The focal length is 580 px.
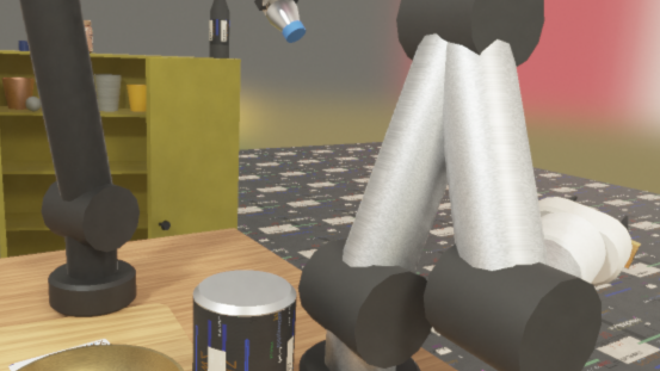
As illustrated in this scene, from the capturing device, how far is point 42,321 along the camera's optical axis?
56.7cm

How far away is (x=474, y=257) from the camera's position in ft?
1.26

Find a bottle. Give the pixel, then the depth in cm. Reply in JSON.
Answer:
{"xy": [279, 10], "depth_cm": 76.9}

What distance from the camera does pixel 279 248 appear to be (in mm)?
2686

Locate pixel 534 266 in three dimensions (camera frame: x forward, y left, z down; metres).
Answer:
(0.369, -0.126, 0.050)

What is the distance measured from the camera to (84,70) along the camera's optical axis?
538 mm

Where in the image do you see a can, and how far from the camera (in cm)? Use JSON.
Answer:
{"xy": [242, 359], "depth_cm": 38.3}

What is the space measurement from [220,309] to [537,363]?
198 millimetres

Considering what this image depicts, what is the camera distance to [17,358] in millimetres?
498

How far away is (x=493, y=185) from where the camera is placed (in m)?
0.39

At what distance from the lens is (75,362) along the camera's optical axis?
1.419 feet

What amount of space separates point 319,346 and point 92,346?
0.602 feet

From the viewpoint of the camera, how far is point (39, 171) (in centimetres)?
164.3

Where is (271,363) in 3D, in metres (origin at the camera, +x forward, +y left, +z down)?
(0.392, 0.040, 0.121)
